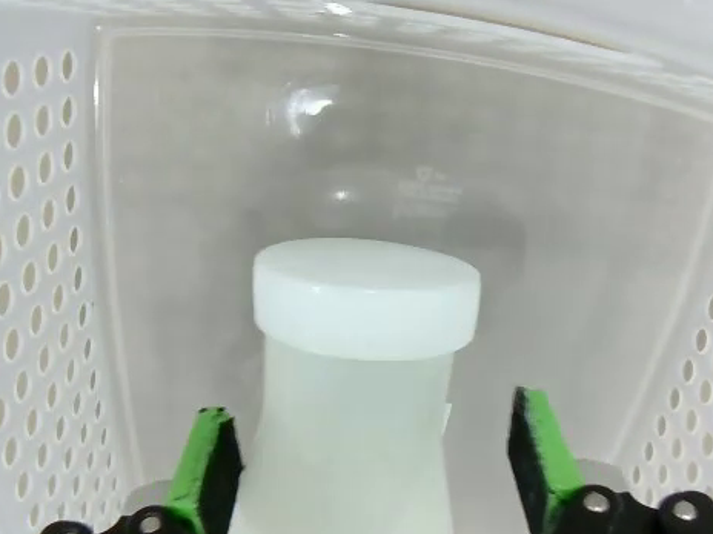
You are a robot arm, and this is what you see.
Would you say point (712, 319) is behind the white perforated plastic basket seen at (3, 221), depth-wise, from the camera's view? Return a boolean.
True
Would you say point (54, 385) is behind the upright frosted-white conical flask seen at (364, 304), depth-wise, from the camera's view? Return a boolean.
True
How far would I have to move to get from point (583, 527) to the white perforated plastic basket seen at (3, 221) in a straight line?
135 millimetres
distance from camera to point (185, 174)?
147 millimetres
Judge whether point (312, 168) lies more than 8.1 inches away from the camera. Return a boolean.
False
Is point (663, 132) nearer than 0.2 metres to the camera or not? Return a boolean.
True
